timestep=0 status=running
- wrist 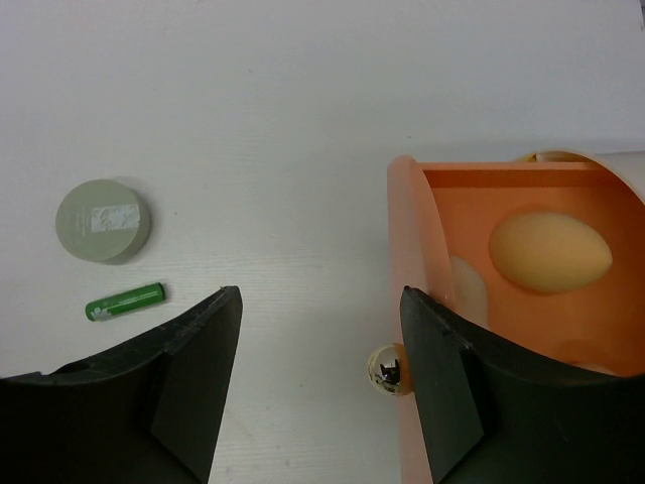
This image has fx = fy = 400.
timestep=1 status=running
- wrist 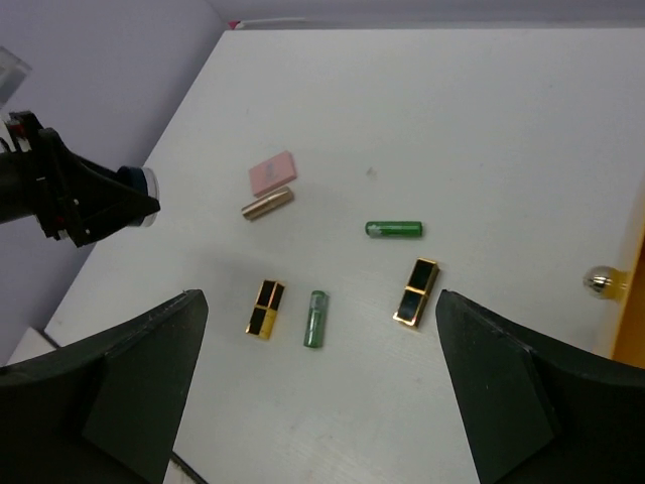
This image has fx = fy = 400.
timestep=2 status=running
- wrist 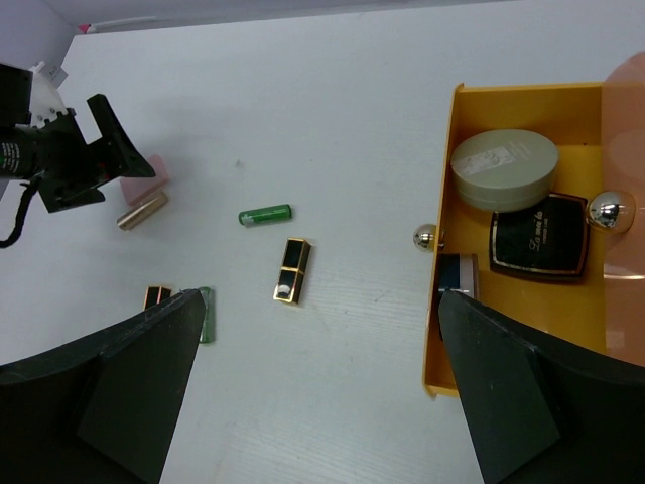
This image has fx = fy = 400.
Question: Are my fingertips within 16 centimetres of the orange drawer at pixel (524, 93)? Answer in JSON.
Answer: {"answer": false}

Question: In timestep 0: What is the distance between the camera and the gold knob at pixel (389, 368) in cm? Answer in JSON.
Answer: {"answer_cm": 16.7}

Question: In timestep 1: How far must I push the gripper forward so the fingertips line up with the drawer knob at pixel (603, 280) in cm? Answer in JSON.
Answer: {"answer_cm": 6.8}

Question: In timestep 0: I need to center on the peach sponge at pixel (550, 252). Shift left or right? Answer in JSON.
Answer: {"answer": "right"}

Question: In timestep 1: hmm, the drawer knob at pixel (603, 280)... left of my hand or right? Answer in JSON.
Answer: {"answer": "right"}

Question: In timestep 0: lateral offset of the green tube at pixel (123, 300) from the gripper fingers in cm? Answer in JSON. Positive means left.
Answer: {"left_cm": 17.6}

